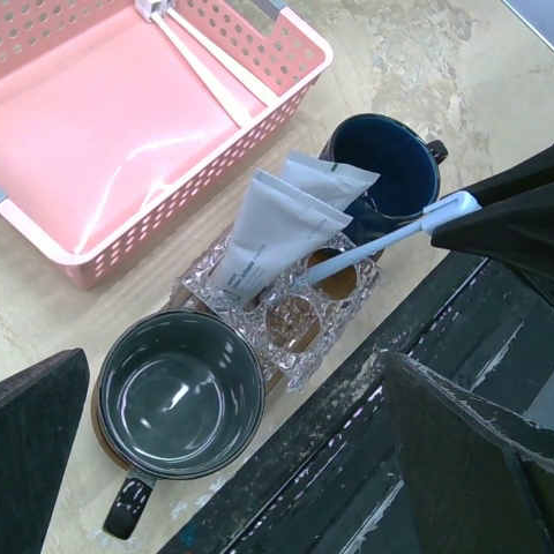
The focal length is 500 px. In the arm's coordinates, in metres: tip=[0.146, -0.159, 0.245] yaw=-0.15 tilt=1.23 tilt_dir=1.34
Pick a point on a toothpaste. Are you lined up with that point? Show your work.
Toothpaste: at (284, 224)
Going straight down, the gripper lands at: (173, 426)
Gap right in the picture ≈ 0.035 m
Gap up in the picture ≈ 0.083 m
Picture right, in the arm's axes = (cos(yaw), sin(yaw)) = (cos(-0.15), sin(-0.15)) = (0.989, -0.149)
Picture up, in the arm's axes = (-sin(yaw), cos(yaw)) = (0.149, 0.989)
Move = gap right * picture right + gap up * picture up = 0.035 * (0.989, -0.149) + 0.083 * (0.149, 0.989) = (0.047, 0.077) m
New position = tip + move = (0.146, -0.159) + (0.047, 0.077) = (0.193, -0.082) m
Length of the move = sqrt(0.047^2 + 0.077^2) = 0.090 m
Lined up (within 0.02 m)? 0.090 >= 0.02, so no
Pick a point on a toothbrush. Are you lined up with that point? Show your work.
Toothbrush: at (458, 204)
Going straight down, the gripper lands at: (173, 426)
Gap right in the picture ≈ 0.118 m
Gap up in the picture ≈ 0.094 m
Picture right, in the arm's axes = (cos(yaw), sin(yaw)) = (cos(-0.15), sin(-0.15)) = (0.989, -0.149)
Picture up, in the arm's axes = (-sin(yaw), cos(yaw)) = (0.149, 0.989)
Move = gap right * picture right + gap up * picture up = 0.118 * (0.989, -0.149) + 0.094 * (0.149, 0.989) = (0.131, 0.075) m
New position = tip + move = (0.146, -0.159) + (0.131, 0.075) = (0.277, -0.084) m
Length of the move = sqrt(0.131^2 + 0.075^2) = 0.151 m
Lined up (within 0.02 m)? 0.151 >= 0.02, so no
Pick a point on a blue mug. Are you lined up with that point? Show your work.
Blue mug: at (373, 143)
Going straight down, the gripper lands at: (173, 426)
Gap right in the picture ≈ 0.136 m
Gap up in the picture ≈ 0.214 m
Picture right, in the arm's axes = (cos(yaw), sin(yaw)) = (cos(-0.15), sin(-0.15)) = (0.989, -0.149)
Picture up, in the arm's axes = (-sin(yaw), cos(yaw)) = (0.149, 0.989)
Move = gap right * picture right + gap up * picture up = 0.136 * (0.989, -0.149) + 0.214 * (0.149, 0.989) = (0.166, 0.191) m
New position = tip + move = (0.146, -0.159) + (0.166, 0.191) = (0.312, 0.032) m
Length of the move = sqrt(0.166^2 + 0.191^2) = 0.253 m
Lined up (within 0.02 m)? 0.253 >= 0.02, so no
